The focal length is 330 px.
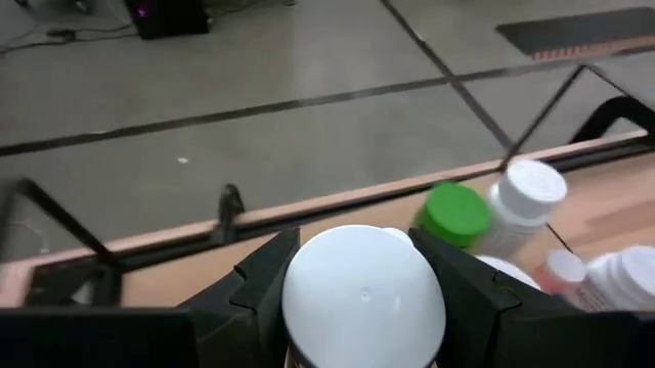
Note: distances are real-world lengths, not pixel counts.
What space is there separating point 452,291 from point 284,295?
3.9cm

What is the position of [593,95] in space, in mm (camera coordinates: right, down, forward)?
(1545, -535, 1923)

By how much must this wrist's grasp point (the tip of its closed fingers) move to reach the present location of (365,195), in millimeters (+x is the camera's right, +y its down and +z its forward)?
(35, -8, 300)

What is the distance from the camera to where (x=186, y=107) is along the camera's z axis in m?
1.83

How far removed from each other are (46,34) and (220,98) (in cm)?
156.1

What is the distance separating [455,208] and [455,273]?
0.563ft

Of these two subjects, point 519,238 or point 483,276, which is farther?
point 519,238

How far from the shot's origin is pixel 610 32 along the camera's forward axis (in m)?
2.41

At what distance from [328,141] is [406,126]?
1.439 feet

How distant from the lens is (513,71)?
2.12 m

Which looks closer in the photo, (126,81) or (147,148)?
(147,148)

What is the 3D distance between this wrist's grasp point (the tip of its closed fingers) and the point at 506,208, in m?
0.21

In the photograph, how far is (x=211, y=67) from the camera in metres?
2.09

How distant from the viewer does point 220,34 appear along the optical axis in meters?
2.36

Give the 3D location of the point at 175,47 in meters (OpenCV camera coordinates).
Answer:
(-1.046, -0.946, 2.234)

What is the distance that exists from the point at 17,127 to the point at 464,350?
2.36 m

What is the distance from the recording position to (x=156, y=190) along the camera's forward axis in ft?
4.83

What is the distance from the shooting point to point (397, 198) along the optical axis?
411 millimetres

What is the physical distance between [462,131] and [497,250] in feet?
5.28

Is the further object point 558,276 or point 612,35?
point 612,35

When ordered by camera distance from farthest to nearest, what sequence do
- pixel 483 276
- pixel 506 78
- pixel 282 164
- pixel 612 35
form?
pixel 612 35 > pixel 506 78 > pixel 282 164 > pixel 483 276

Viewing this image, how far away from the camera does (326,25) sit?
2442mm

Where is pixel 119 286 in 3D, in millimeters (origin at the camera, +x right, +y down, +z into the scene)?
(-204, 97, 319)

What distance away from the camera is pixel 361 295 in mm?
75

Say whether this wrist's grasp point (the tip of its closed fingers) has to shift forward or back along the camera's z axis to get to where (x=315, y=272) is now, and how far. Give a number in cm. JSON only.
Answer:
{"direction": "back", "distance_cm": 3.1}

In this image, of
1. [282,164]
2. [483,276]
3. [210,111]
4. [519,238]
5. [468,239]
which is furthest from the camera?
[210,111]

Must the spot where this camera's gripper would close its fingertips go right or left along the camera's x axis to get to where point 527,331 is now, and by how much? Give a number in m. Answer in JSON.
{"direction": "right", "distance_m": 0.021}
